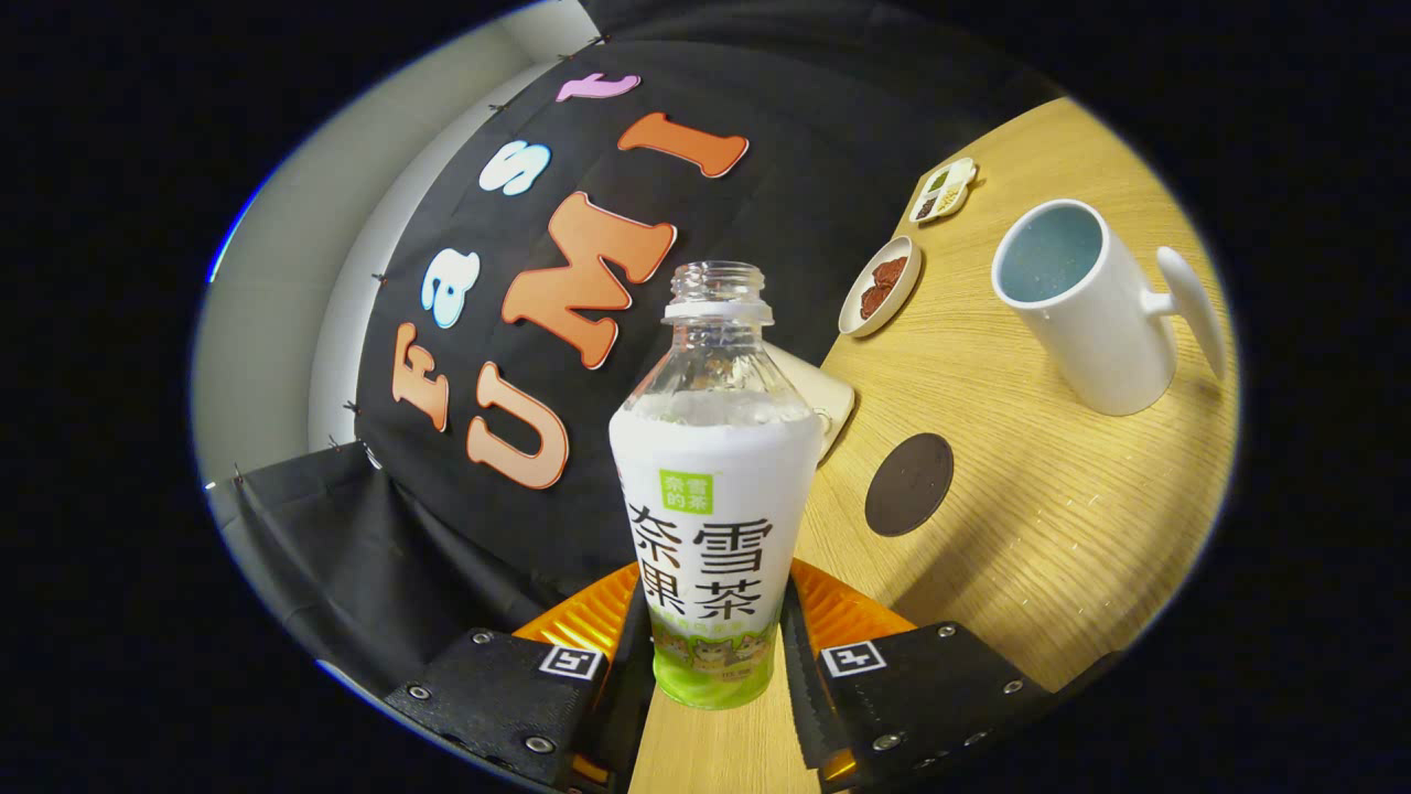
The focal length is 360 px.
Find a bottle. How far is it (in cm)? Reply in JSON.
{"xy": [712, 428], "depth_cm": 7.7}
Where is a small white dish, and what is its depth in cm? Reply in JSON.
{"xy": [860, 329], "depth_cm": 45.7}
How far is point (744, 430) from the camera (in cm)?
7.7
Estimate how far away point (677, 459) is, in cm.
7.7
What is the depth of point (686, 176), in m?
0.58
